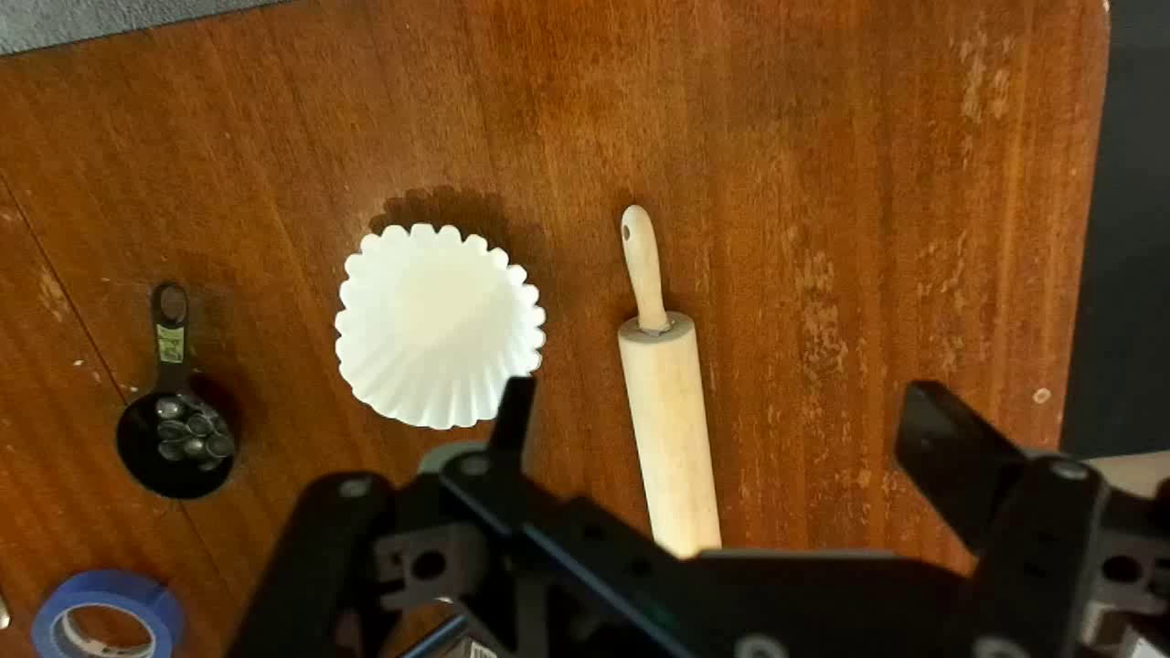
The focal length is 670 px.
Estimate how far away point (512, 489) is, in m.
0.109
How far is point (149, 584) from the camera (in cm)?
57.0
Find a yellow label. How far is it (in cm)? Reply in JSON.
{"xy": [168, 334], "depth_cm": 45.5}
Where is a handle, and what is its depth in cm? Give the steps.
Pixel: (640, 245)
Edges: (632, 205), (655, 333)
Span in pixels = √((655 − 632)² + (333 − 205)²) = 130 px
Real span ≈ 9.6 cm
Depth = focal length × real span ÷ span in pixels = 670 × 9.6 ÷ 130 = 49.5 cm
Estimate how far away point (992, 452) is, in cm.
12.6
